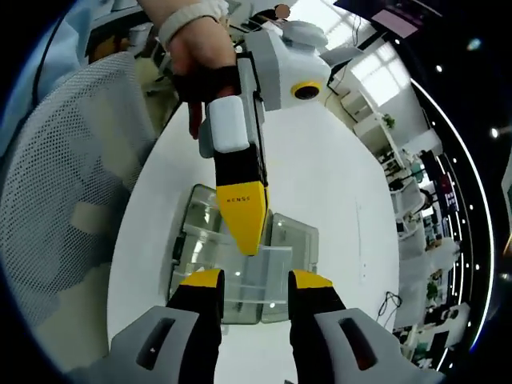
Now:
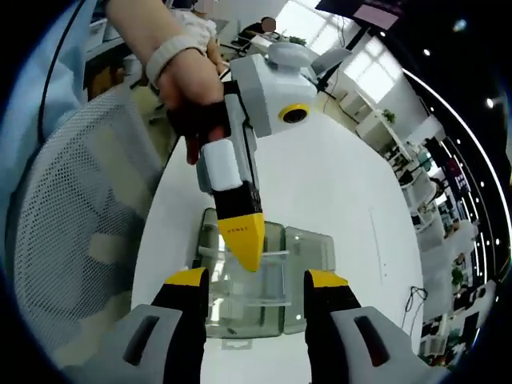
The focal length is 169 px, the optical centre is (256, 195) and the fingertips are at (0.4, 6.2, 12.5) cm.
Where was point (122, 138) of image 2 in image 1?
[117, 105]
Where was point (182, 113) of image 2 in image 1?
[190, 77]
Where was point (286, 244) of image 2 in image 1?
[272, 230]
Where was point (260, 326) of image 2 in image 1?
[237, 312]
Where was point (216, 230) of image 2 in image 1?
[203, 207]
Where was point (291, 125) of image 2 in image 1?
[302, 101]
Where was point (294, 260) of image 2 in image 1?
[278, 248]
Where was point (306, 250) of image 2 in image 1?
[290, 239]
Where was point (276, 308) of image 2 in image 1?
[255, 295]
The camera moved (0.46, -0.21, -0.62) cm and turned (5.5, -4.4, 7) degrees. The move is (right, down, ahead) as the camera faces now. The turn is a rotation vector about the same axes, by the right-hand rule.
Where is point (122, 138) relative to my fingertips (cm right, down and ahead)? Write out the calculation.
Same point in image 1: (117, 105)
Lens distortion: too large to triangulate
Depth: about 15.5 cm
Right of the camera: about -17.1 cm
Down from the camera: about -7.4 cm
Offset = (right, down, depth) - fingertips = (-17.1, -7.4, 15.5) - (0.4, 6.2, 12.5) = (-17.5, -13.6, 3.0) cm
Would the fingertips close on that exact spot? no
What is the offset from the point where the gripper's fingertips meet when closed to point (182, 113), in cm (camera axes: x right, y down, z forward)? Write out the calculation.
Same point in image 1: (190, 77)
Lens distortion: too large to triangulate
Depth: about 13.2 cm
Right of the camera: about -6.8 cm
Down from the camera: about -7.6 cm
Offset = (right, down, depth) - fingertips = (-6.8, -7.6, 13.2) - (0.4, 6.2, 12.5) = (-7.2, -13.8, 0.7) cm
Would the fingertips close on that exact spot? no
